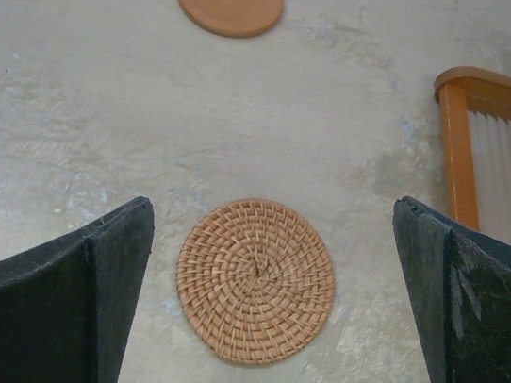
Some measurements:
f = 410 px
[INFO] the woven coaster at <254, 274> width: 96mm.
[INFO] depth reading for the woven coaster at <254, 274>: 250mm.
